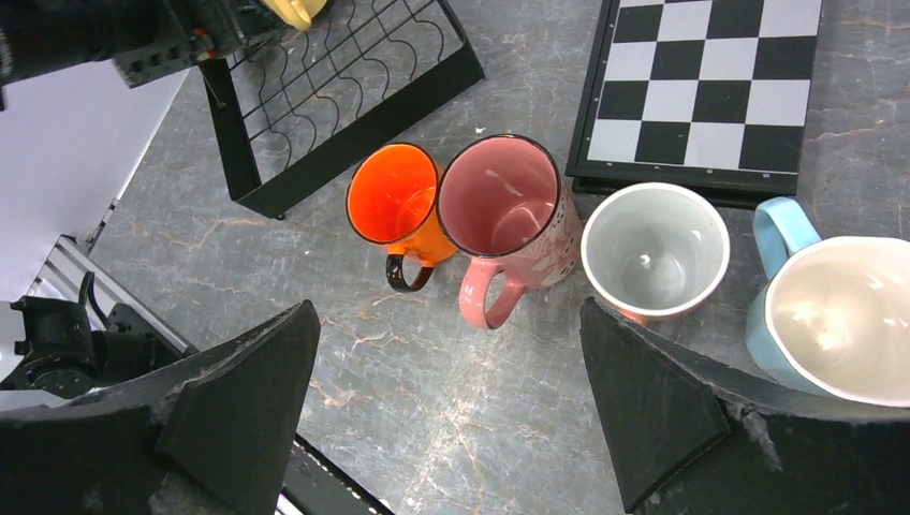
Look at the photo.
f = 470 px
Putting the grey-lined cup at (655, 247) into the spot the light blue cup at (848, 311) currently occupies means moving it which way in the image, left or right?
=> right
Scanning sideways across the image, starting from which edge, left or right, would the grey-lined cup at (655, 247) turn up later?
=> left
